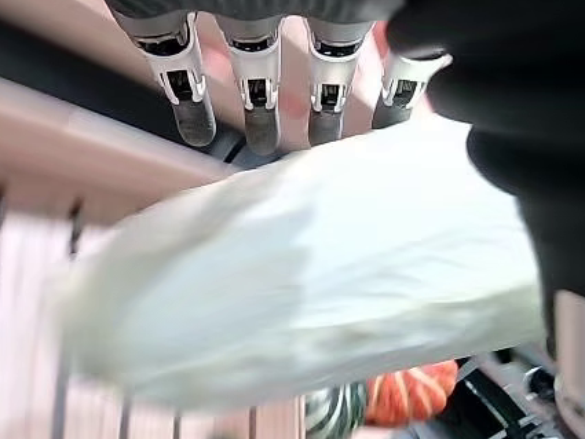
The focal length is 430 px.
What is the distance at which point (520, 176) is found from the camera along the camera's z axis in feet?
0.221

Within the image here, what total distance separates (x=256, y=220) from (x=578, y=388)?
0.259 feet

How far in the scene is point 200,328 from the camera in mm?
106

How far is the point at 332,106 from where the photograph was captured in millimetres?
164

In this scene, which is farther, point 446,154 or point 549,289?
point 446,154

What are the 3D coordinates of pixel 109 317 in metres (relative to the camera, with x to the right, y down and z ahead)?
(-0.049, 0.026, 0.116)

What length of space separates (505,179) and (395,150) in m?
0.053

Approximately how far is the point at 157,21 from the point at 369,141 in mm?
63

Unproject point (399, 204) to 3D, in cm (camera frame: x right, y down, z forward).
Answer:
(2.7, -0.4, 10.9)

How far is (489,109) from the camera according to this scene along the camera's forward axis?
0.061m

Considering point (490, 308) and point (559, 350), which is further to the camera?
point (490, 308)

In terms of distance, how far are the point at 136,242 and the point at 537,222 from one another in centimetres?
9.9

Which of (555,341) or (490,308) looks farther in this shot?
(490,308)

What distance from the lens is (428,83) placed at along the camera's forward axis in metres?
0.071

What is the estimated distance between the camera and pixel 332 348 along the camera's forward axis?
0.331ft

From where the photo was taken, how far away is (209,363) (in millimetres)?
104

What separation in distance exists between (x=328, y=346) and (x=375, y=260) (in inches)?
0.91

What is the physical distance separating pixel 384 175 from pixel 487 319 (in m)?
0.047

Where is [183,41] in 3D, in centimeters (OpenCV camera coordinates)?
(-2.8, -4.6, 11.5)

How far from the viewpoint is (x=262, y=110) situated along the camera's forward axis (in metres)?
0.166

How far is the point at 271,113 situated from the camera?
16.9cm
